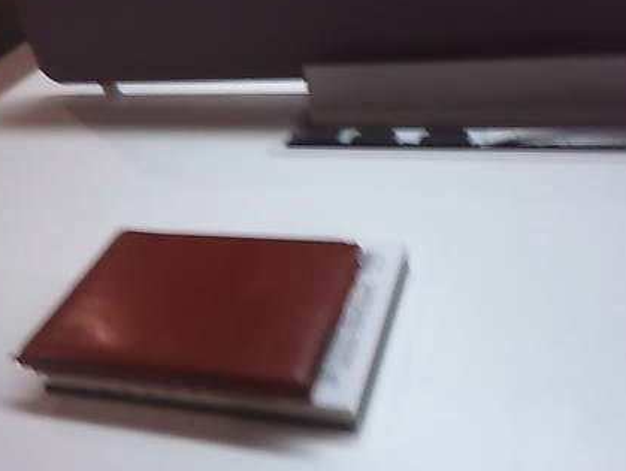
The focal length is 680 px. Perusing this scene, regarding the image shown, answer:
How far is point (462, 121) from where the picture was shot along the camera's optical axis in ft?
2.433

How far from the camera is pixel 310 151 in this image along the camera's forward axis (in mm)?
743

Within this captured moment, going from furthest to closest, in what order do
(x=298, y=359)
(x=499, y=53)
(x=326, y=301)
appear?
(x=499, y=53)
(x=326, y=301)
(x=298, y=359)

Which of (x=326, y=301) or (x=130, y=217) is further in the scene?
(x=130, y=217)

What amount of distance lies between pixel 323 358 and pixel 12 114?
2.366 feet

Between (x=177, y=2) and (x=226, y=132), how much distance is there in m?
0.165

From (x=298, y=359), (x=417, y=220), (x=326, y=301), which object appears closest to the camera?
(x=298, y=359)

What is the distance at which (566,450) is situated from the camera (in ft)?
1.303

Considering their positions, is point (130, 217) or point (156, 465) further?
point (130, 217)

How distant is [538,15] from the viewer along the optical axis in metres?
0.708

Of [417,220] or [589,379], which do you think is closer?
[589,379]

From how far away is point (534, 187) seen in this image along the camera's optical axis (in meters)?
0.620

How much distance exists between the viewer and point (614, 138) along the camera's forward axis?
0.664m

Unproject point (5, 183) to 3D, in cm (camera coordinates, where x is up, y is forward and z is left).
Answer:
(6.2, 80.1, 36.3)

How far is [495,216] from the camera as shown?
0.595 metres

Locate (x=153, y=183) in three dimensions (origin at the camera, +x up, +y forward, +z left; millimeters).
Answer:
(57, 744, 175)

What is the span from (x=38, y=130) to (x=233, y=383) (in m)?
0.621

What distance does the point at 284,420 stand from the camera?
1.468ft

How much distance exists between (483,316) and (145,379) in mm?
245

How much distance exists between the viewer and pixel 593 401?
1.385 feet

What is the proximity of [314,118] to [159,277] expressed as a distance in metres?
0.351

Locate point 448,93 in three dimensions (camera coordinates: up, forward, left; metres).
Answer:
(0.155, 0.757, -0.149)

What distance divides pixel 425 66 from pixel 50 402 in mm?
509
